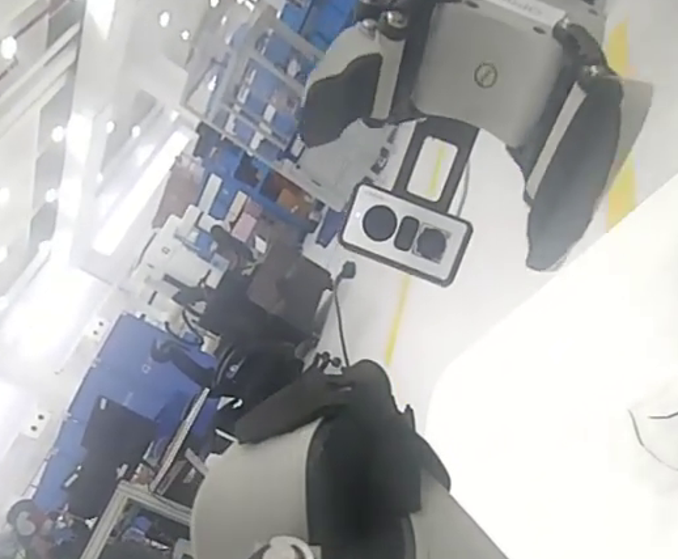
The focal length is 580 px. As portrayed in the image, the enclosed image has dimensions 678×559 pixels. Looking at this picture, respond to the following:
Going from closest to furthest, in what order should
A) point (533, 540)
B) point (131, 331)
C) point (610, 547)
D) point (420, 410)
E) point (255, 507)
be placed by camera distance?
1. point (255, 507)
2. point (610, 547)
3. point (533, 540)
4. point (420, 410)
5. point (131, 331)

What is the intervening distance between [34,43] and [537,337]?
685.6 centimetres

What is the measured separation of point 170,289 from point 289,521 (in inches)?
189.84

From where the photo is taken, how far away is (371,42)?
9.35 inches

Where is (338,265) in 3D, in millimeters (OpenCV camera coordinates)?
(10, -25, 5212)

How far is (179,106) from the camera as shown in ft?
21.487

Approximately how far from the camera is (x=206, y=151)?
6.010 meters

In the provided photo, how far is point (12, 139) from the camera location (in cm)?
632.4

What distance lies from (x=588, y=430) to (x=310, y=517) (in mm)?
444

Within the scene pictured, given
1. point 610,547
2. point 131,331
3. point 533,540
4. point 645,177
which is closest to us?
point 610,547

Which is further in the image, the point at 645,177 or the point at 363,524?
the point at 645,177

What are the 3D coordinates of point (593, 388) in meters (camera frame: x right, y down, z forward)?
(0.229, 0.102, 0.503)

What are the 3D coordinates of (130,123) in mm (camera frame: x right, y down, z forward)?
(-2064, -1371, 6623)

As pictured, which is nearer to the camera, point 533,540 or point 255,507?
point 255,507

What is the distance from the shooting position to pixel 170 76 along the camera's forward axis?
6623 millimetres

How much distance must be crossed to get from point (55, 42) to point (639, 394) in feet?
22.872

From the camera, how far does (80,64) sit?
649.7cm

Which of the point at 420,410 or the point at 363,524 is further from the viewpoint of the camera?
the point at 420,410

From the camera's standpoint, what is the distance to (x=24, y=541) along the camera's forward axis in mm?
3113

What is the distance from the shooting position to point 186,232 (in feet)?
16.818

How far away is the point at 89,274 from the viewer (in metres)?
6.359

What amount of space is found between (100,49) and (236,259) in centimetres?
284.8

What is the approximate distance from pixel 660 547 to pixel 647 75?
7.546ft
